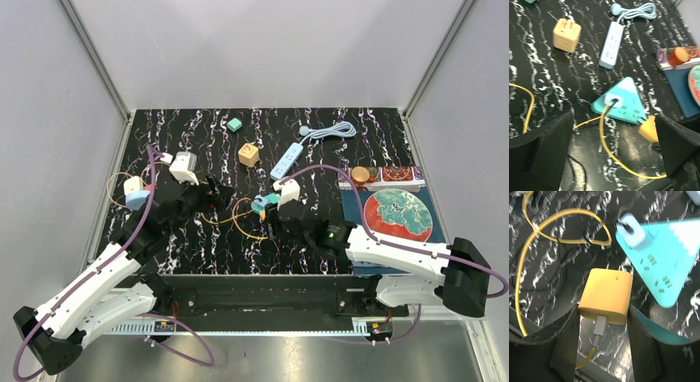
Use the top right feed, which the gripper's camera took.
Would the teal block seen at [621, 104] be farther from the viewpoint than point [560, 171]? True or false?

True.

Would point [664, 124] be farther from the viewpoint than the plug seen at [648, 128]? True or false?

False.

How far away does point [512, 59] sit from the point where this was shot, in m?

0.386 meters.

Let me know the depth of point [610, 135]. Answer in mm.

399 millimeters.

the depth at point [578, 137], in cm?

37.1 centimeters.

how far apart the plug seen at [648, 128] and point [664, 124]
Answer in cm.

15.9 centimeters.

